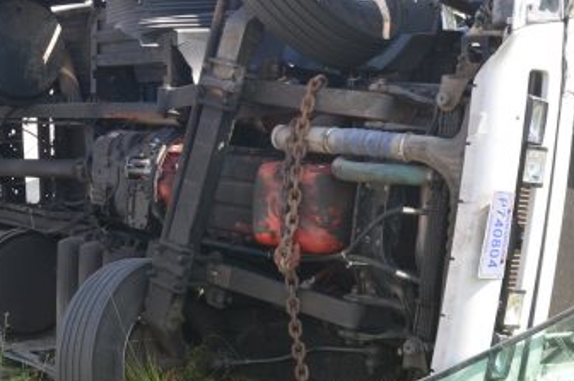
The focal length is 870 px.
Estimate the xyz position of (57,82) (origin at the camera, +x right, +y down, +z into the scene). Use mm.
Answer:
(-1498, -704, 5560)

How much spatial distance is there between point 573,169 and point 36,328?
10.8ft

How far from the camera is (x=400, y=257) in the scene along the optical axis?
3.12m

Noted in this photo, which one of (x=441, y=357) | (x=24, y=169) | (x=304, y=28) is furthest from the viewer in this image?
(x=24, y=169)

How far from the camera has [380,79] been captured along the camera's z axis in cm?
326

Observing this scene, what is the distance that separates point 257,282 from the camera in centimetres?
334

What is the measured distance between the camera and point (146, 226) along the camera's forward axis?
4108mm

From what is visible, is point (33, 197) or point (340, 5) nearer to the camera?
point (340, 5)

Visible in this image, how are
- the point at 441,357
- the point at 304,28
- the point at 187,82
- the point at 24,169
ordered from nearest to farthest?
1. the point at 441,357
2. the point at 304,28
3. the point at 187,82
4. the point at 24,169

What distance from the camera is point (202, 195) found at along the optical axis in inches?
134

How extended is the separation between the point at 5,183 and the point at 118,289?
2.98 m

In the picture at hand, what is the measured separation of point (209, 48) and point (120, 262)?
978 millimetres

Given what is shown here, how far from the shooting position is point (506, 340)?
2.49m

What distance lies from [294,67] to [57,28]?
7.09 ft

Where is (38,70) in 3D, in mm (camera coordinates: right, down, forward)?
(-1541, -744, 5277)

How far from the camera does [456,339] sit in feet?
8.69

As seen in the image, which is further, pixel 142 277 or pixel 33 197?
pixel 33 197

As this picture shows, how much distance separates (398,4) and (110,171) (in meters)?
1.74

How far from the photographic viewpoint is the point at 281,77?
3.55 meters

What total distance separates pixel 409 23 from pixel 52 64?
2641 millimetres

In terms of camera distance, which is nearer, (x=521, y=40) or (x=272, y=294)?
(x=521, y=40)

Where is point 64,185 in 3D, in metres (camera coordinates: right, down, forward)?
(-1.48, -0.03, 5.65)

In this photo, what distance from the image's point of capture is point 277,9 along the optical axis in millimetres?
3151
